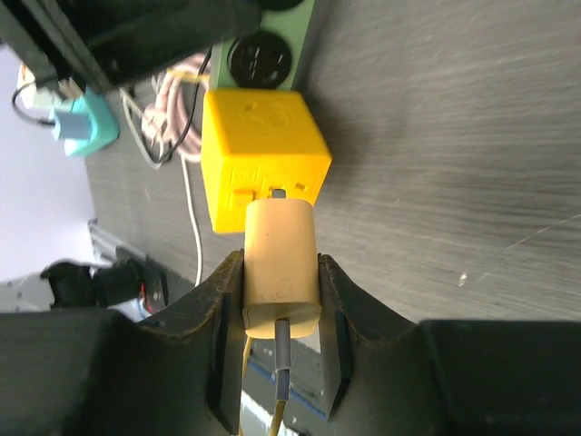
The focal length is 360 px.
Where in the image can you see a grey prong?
(278, 193)

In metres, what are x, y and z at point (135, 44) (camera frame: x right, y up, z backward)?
(-0.072, 0.080, -0.163)

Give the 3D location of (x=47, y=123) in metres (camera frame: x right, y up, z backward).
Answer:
(-0.338, 0.129, -0.487)

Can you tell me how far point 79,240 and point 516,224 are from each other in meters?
0.863

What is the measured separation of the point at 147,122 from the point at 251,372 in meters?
0.340

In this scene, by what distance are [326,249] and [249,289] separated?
0.525 feet

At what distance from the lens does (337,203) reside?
23.7 centimetres

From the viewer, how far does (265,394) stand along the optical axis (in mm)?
363

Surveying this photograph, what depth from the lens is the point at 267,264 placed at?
12.1 centimetres

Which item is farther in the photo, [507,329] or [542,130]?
[542,130]

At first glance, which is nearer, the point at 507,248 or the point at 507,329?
the point at 507,329

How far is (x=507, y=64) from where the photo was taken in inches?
5.85

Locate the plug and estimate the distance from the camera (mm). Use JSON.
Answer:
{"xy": [282, 263], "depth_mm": 123}

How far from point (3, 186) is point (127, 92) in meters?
0.431

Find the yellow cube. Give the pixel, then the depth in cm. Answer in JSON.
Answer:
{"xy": [263, 150], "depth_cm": 17.0}

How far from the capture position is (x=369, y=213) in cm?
21.9

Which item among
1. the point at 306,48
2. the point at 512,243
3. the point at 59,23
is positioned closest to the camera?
the point at 59,23

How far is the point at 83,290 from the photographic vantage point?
1.626ft

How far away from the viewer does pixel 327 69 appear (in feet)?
0.716

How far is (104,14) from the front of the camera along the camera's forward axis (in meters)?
0.151
